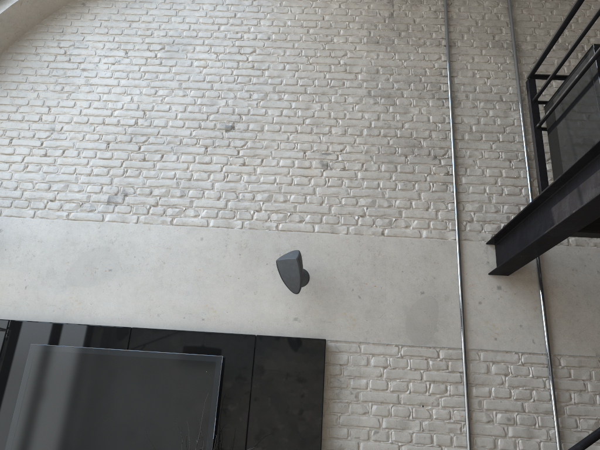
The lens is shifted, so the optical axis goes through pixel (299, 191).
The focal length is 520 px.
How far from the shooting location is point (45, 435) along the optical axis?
3.31 metres

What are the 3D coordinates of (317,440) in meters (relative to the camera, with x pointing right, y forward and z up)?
(0.11, 3.32, -1.60)

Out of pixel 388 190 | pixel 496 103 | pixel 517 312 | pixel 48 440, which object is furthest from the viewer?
pixel 496 103

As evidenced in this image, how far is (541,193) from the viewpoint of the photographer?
293 cm

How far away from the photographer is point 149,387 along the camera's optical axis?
340cm

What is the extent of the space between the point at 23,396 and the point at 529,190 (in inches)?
152

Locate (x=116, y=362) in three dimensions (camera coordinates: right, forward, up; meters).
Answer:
(-1.23, 3.47, -1.14)

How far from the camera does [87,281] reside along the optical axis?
12.6 ft

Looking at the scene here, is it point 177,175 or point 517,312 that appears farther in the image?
point 177,175

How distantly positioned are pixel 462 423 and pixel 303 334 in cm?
119

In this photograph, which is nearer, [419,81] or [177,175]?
[177,175]

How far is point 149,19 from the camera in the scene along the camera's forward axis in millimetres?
4740

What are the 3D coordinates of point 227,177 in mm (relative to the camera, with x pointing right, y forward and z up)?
(-577, 4135, 107)

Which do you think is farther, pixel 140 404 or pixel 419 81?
pixel 419 81

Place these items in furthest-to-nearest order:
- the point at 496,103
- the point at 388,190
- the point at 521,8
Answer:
the point at 521,8 > the point at 496,103 > the point at 388,190

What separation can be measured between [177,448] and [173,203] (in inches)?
68.4

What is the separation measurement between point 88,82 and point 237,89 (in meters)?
1.31

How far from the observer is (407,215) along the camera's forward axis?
13.0 feet

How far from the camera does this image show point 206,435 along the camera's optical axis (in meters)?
3.29

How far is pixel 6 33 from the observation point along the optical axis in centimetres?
458

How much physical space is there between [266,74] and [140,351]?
8.02 ft

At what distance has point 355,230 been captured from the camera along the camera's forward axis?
12.9 feet

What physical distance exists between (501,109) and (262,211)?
2.16 meters
